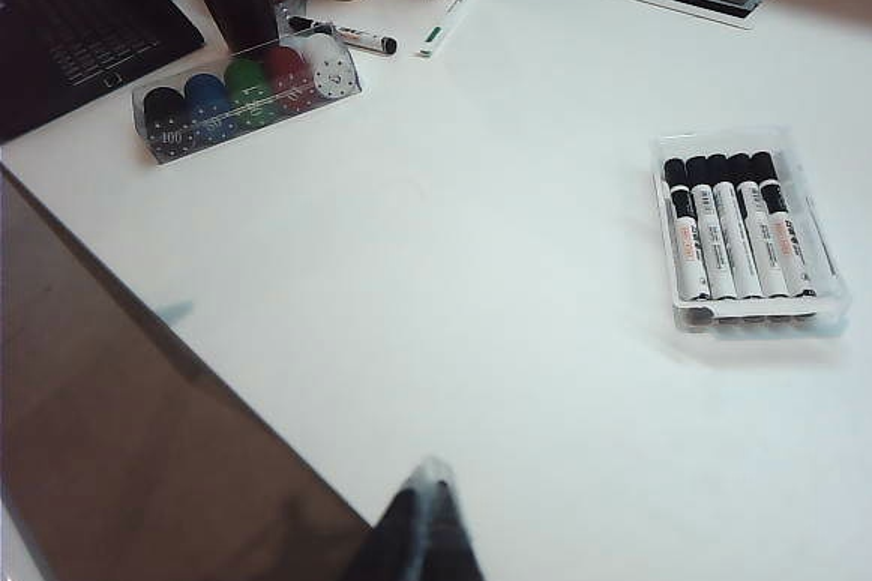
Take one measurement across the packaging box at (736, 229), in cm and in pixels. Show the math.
Physical size ~ 10.1 cm
Opposite edges: (664, 241), (816, 216)
Size in the image = sqrt((816 - 664)**2 + (241 - 216)**2) = 154 px
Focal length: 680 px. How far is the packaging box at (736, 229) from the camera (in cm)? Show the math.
Depth = focal length * physical size / size in the image = 680 * 10.1 / 154 = 44.6 cm
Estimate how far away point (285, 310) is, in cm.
50.1
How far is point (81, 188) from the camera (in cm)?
63.9
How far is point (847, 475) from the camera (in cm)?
36.7
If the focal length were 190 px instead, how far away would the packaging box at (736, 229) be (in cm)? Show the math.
Depth = focal length * physical size / size in the image = 190 * 10.1 / 154 = 12.5 cm
